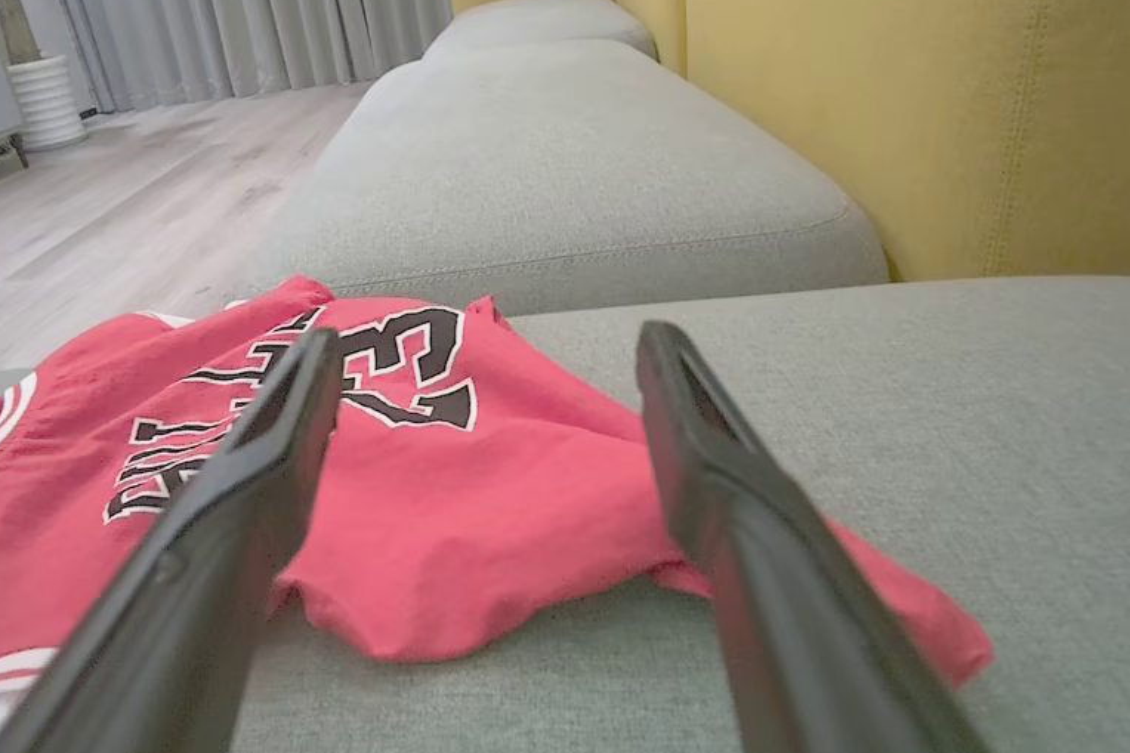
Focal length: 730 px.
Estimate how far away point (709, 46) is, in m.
1.246
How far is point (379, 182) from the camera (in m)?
0.712
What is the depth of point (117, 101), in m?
3.761
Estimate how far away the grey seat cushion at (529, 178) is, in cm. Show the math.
True size ~ 49.6 cm
Opposite edges: (290, 199), (797, 156)
Size in pixels = sqrt((797 - 290)**2 + (199 - 156)**2) = 509 px
Depth = focal length * true size / size in pixels = 730 * 49.6 / 509 = 71.1 cm
